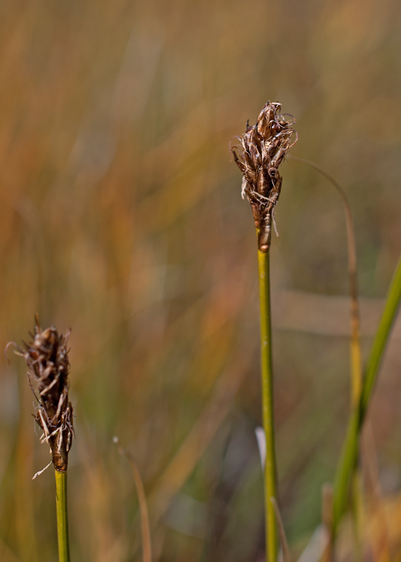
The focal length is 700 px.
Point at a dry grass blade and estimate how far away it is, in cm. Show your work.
Location: (352, 283)
Endpoints: (323, 169), (357, 403)
Apparent size = √((357 − 323)² + (403 − 169)²) = 236 px
Actual size ≈ 2.4 cm
Depth = focal length × actual size / apparent size = 700 × 2.4 / 236 = 7.1 cm
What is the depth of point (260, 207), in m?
0.050
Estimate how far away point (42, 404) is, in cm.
4.9
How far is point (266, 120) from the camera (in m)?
0.049
